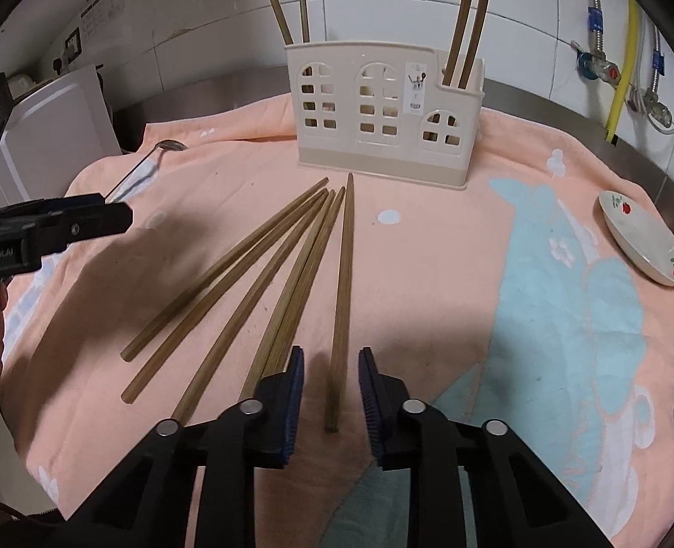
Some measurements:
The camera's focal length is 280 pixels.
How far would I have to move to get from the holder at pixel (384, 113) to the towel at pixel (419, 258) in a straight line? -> It's about 14.3cm.
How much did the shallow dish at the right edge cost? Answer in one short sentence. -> The photo doesn't show what the dish cost, so I can't tell.
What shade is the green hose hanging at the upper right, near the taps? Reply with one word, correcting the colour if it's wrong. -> Yellow
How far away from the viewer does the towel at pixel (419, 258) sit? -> It's 19.1cm away.
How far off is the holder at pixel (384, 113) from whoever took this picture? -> 22.5cm or so.
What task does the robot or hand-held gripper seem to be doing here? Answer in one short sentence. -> It seems to be picking up chopsticks to put them in the basket-like holder.
